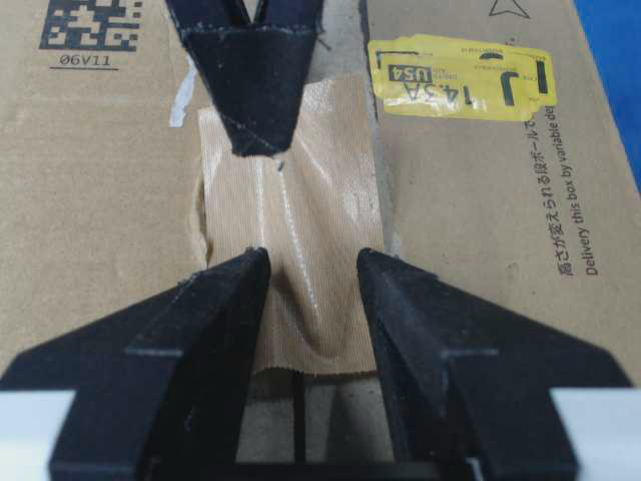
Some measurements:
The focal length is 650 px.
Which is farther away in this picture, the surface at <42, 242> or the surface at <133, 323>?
Farther: the surface at <42, 242>
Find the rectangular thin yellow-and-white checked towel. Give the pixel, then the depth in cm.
I can't spot any rectangular thin yellow-and-white checked towel.
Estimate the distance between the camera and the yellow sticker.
Roughly 21.2 cm.
